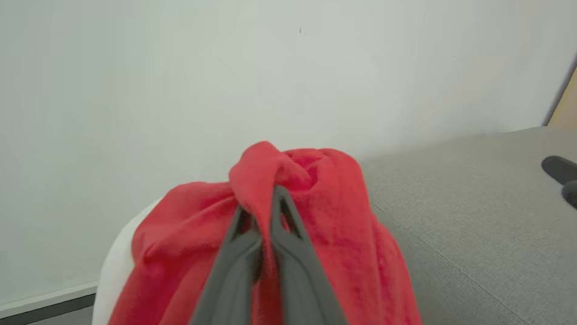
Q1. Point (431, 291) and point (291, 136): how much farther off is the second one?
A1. 26.7 cm

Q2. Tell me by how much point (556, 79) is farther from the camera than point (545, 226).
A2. 86.6 cm

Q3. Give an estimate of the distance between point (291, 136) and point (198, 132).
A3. 23.4 cm

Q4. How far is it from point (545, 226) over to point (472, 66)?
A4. 65.1 cm

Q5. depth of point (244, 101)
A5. 62.3 cm

